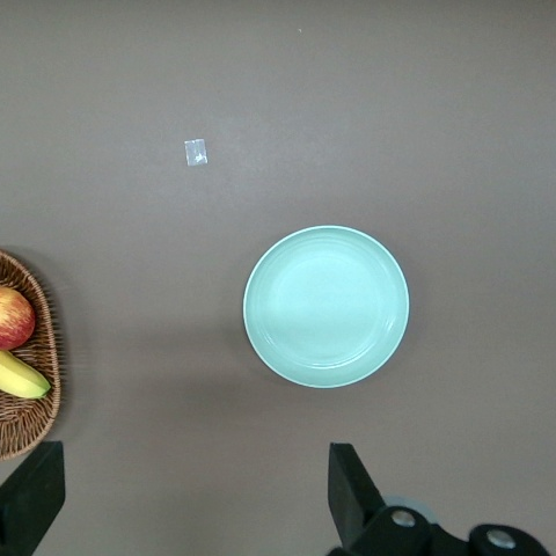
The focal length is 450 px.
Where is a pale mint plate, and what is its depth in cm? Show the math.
Pixel: (327, 304)
Edges: (243, 306), (408, 306)
Apparent size = 408 - 243 = 165 px
True size ≈ 19.5 cm
Distance from the camera = focal length · true size / apparent size = 450 · 19.5 / 165 = 53.2 cm
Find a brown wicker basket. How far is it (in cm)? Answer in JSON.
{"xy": [15, 425], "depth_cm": 57.7}
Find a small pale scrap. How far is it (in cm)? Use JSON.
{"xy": [195, 147], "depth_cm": 54.4}
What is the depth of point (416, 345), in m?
0.562
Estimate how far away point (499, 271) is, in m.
0.547
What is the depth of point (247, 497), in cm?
59.4
